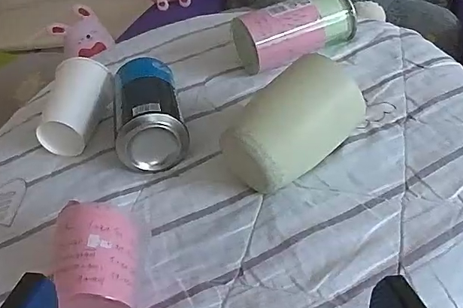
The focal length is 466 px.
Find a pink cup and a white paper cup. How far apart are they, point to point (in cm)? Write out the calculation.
Pink cup: pixel (100, 262), depth ≈ 27.7 cm
White paper cup: pixel (71, 115), depth ≈ 43.3 cm
Difference across the image ≈ 12.6 cm
Depth difference = 43.3 − 27.7 = 15.6 cm
Straight-line distance = √(difference across the image² + depth difference²) = √(12.6² + 15.6²) = 20.1 cm
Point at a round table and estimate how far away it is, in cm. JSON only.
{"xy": [370, 231], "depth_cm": 31.0}
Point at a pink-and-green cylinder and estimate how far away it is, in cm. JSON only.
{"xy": [293, 29], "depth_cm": 47.3}
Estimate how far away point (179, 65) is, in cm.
55.2
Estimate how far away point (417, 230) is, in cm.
30.0
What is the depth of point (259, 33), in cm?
46.7
